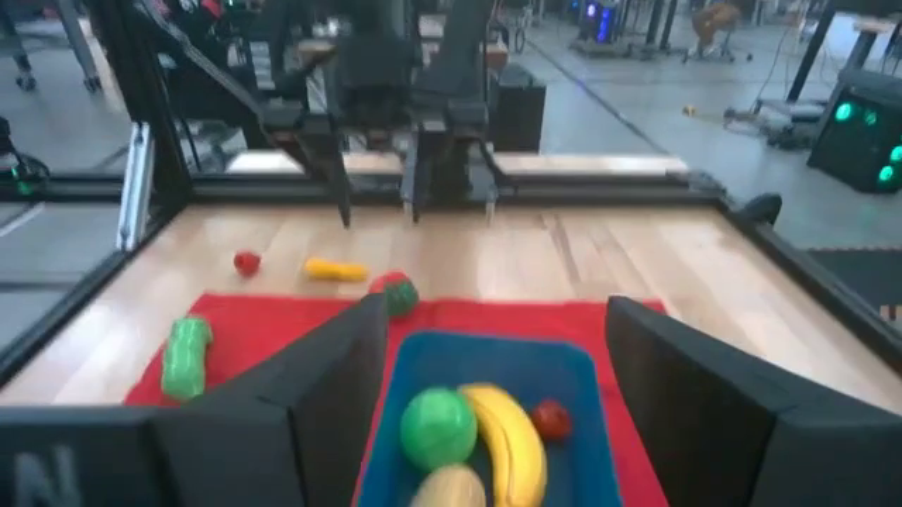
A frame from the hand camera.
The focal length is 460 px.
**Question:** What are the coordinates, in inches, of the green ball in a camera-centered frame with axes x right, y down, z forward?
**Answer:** (-0.3, 4.1, 10.7)

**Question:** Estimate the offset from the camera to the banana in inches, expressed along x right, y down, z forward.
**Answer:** (1.4, 4.6, 11.0)

